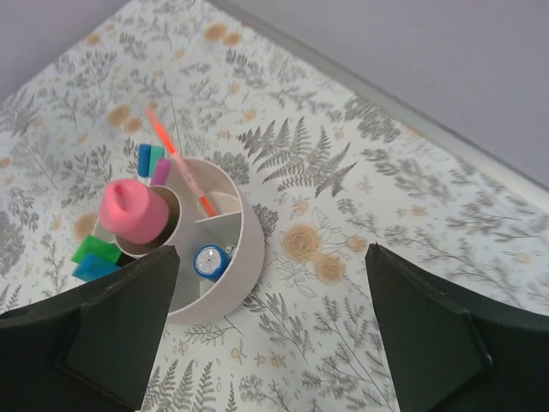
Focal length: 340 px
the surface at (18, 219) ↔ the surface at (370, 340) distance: 19.7 inches
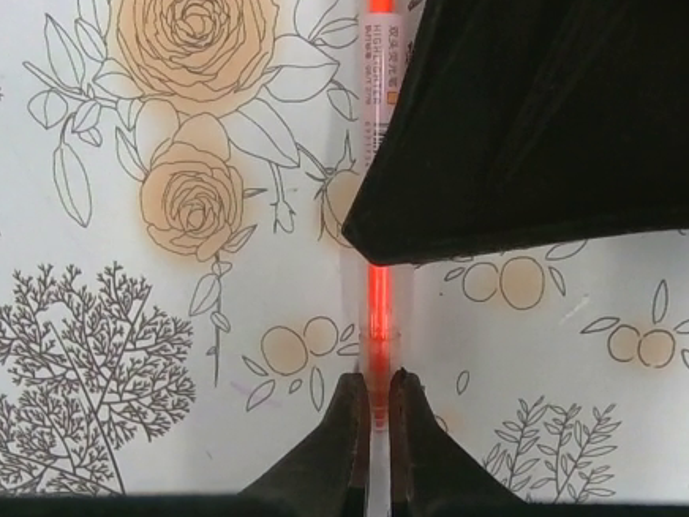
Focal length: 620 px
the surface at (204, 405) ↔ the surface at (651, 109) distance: 4.8 inches
